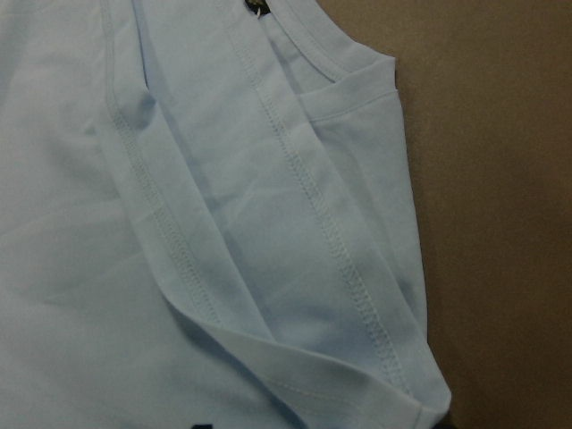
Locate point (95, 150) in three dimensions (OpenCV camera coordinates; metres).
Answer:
(-0.115, -0.037, 0.247)

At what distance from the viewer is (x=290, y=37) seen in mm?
237

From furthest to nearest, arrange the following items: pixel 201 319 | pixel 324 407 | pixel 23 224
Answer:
pixel 23 224 → pixel 201 319 → pixel 324 407

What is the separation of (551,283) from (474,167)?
58 mm

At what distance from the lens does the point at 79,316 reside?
0.718 feet

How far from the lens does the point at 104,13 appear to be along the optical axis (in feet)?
0.936

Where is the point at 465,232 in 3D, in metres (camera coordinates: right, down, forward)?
(0.077, 0.009, 0.180)

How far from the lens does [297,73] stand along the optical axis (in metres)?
0.231

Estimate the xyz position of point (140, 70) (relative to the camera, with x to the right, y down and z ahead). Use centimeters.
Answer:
(-9.1, -8.9, 25.7)

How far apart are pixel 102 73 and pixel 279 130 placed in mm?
133

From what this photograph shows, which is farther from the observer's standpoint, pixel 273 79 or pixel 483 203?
pixel 273 79

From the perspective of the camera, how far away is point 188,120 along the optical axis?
0.239 m

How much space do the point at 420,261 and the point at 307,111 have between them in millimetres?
97

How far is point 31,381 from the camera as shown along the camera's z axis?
0.689 ft

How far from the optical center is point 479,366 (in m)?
0.162

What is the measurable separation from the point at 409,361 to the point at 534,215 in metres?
0.081

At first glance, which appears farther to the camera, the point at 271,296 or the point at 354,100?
the point at 354,100

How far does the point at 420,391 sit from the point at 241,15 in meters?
0.224

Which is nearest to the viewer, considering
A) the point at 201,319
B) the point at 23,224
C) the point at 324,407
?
the point at 324,407

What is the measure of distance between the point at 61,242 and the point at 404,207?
0.615ft

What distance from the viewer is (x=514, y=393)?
156mm

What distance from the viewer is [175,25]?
264mm

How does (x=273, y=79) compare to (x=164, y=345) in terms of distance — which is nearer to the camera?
(x=164, y=345)
